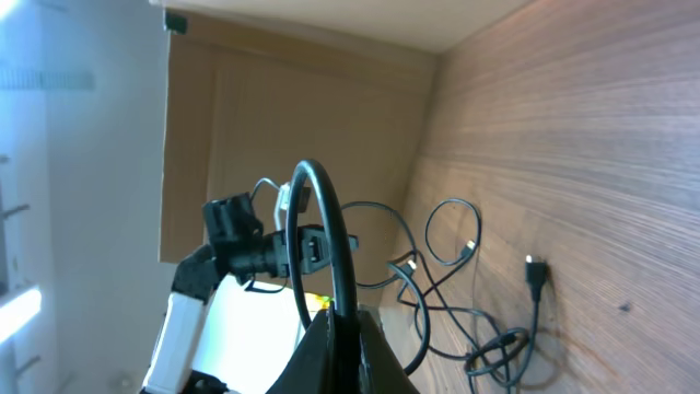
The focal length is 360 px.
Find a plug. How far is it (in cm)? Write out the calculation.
Pixel: (536, 267)
Opposite edges: (537, 259), (537, 301)
Size in the image = 301 - 259 = 42 px
Real size ≈ 4.5 cm
Distance = focal length · real size / size in the image = 360 · 4.5 / 42 = 38.6 cm
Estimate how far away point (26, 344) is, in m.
2.718
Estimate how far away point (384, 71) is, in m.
0.991
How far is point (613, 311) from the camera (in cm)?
29.2
